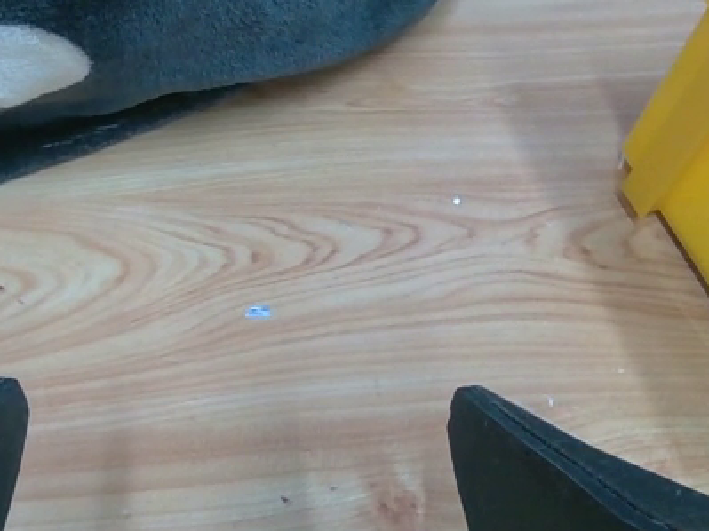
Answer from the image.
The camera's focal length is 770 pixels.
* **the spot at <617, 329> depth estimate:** 25.6 cm.
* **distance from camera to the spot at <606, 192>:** 28.7 cm.
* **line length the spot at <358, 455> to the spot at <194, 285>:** 7.7 cm.
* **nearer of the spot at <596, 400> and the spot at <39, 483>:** The spot at <39, 483>.
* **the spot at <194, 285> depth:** 24.9 cm.
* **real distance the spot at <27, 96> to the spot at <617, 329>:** 19.7 cm.
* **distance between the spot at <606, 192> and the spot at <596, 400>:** 8.2 cm.
